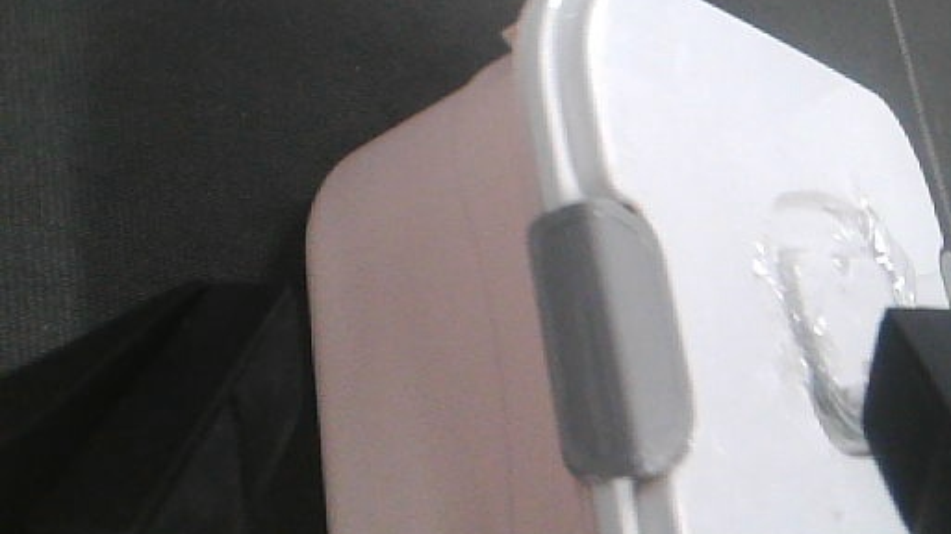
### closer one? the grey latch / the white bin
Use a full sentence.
Of the grey latch and the white bin, the lower depth value goes to the grey latch.

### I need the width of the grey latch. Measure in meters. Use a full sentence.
The grey latch has a width of 0.034 meters.

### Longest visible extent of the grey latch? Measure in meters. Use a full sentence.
The true length of the grey latch, not its pixel size, is 0.065 meters.

